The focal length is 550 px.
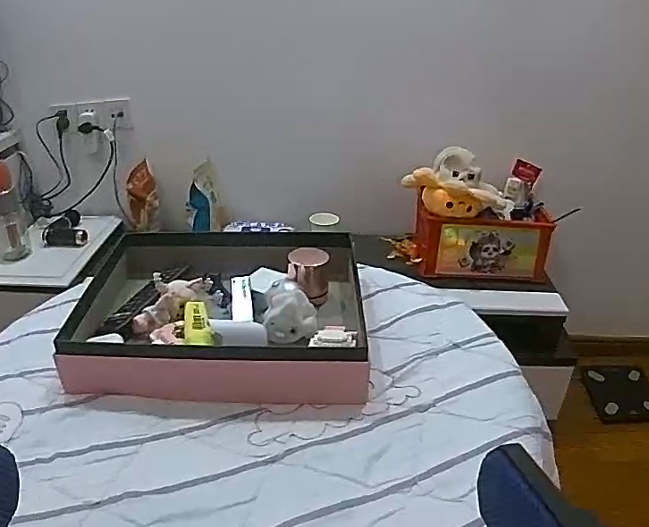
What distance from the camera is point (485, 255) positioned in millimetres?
1294

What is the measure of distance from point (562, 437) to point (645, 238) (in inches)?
26.18

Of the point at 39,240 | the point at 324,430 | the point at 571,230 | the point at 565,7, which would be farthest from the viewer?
the point at 571,230

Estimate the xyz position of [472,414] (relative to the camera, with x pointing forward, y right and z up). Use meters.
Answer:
(0.461, 0.132, -0.129)

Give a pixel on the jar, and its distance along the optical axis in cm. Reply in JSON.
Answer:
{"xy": [311, 271], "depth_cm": 59.0}

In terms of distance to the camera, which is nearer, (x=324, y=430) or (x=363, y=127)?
(x=324, y=430)

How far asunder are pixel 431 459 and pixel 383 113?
44.13 inches

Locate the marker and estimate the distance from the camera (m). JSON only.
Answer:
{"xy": [199, 322], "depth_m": 0.510}

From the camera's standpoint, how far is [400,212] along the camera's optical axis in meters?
1.515

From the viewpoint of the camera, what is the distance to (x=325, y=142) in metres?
1.433

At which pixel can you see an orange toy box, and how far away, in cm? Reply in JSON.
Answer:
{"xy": [484, 244], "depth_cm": 128.2}

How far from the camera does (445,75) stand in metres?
1.342

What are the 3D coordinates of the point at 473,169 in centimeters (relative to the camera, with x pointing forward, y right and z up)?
(121.7, 34.2, 21.4)

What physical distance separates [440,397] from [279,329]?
0.553ft

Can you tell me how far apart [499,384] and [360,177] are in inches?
40.90

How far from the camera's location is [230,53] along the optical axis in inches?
52.30

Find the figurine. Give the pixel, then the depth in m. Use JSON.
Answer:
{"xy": [289, 313], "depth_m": 0.527}

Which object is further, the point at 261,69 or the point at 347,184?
the point at 347,184

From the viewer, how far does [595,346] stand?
1.679 m

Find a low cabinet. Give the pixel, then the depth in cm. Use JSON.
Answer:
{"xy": [506, 297], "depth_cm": 124.7}

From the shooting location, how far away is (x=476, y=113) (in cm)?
138.5

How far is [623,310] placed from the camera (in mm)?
1633
